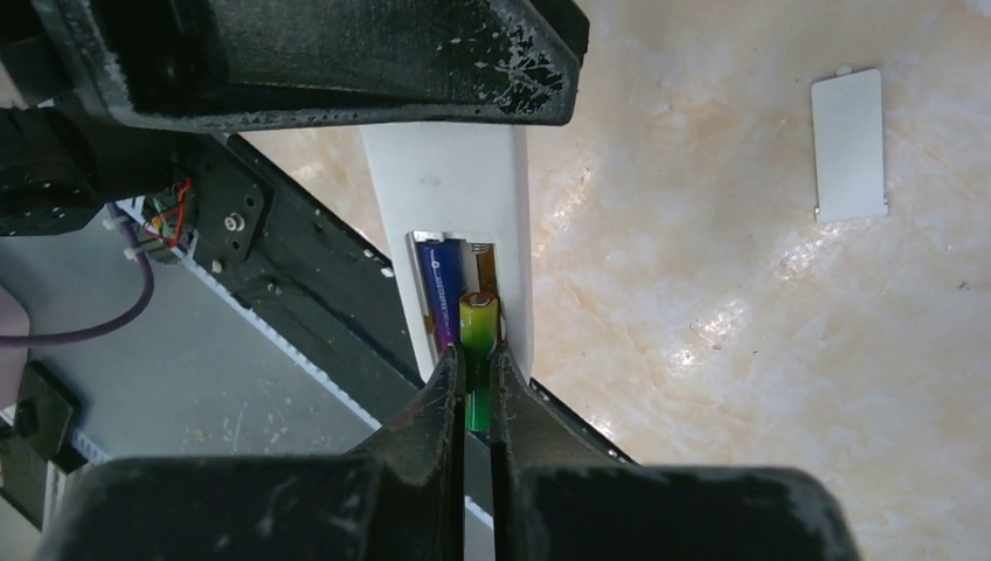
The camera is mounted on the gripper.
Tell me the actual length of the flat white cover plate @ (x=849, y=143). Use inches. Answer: about 2.6 in
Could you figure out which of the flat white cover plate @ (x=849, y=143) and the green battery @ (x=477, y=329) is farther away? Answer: the flat white cover plate
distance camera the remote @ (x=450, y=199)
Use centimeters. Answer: about 11.8 cm
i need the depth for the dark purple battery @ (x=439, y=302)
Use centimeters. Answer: about 14.0 cm
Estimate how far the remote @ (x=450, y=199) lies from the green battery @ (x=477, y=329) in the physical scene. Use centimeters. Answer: about 3.6 cm
